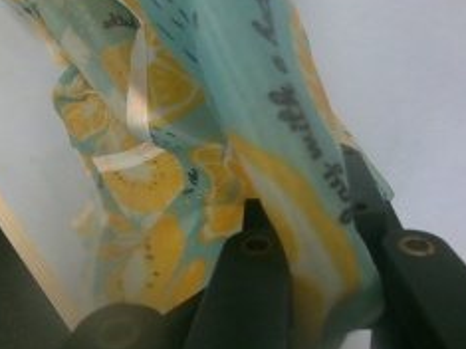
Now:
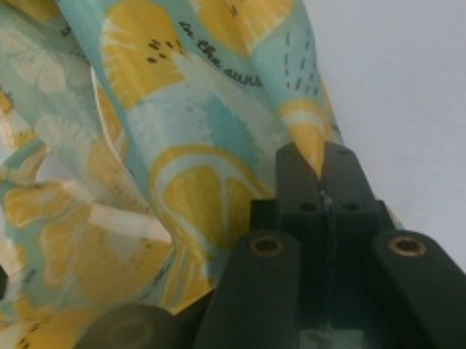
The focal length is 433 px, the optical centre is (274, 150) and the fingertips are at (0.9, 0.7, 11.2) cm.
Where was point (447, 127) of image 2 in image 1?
[443, 72]
